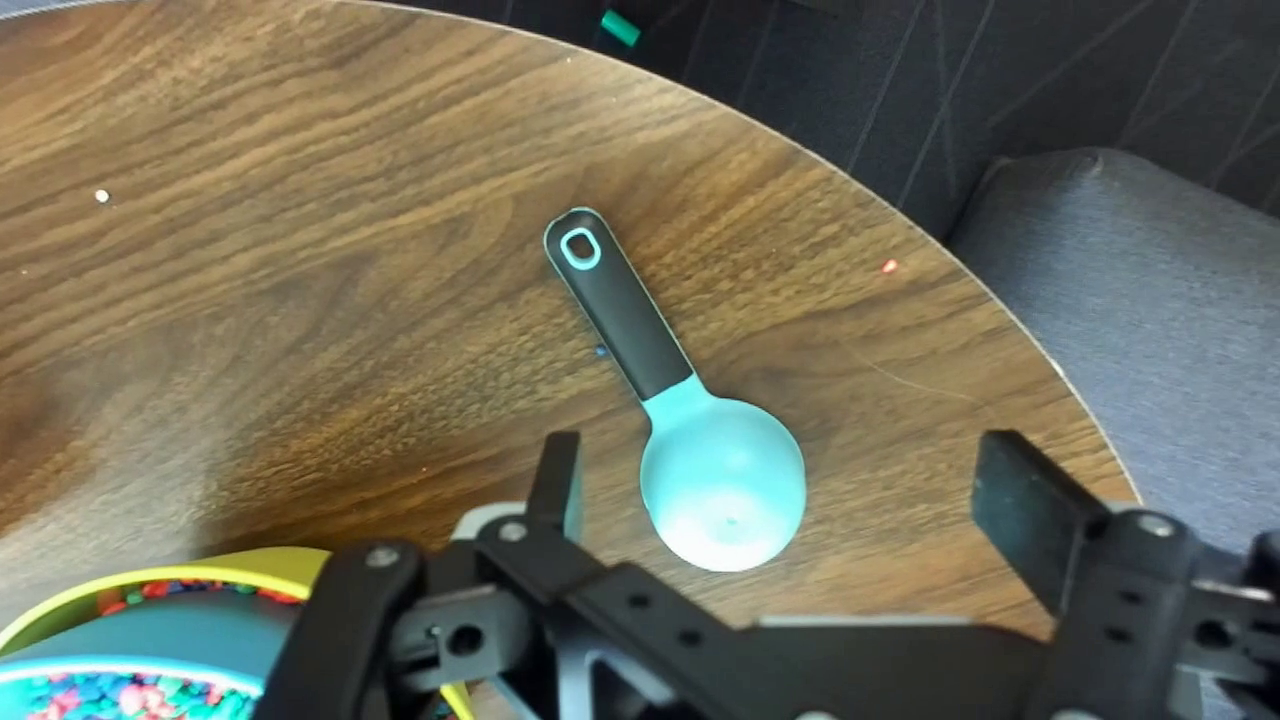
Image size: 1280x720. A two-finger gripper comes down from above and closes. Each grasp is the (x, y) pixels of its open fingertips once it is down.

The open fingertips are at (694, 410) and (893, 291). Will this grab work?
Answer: No

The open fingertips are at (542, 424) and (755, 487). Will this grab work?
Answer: No

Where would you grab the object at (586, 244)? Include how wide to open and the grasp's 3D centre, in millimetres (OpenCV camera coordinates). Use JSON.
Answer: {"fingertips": [[632, 509], [797, 413]], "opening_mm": 71, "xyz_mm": [25, 36, 271]}

